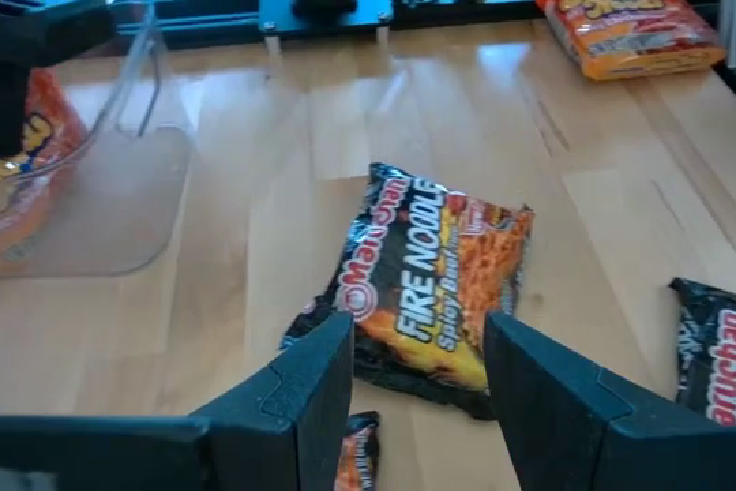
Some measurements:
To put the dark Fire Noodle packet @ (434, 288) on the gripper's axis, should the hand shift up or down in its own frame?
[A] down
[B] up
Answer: [A] down
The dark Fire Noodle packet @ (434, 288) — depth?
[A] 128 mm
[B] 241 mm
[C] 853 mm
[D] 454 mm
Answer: [B] 241 mm
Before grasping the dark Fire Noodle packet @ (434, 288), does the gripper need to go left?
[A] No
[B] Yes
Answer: [A] No
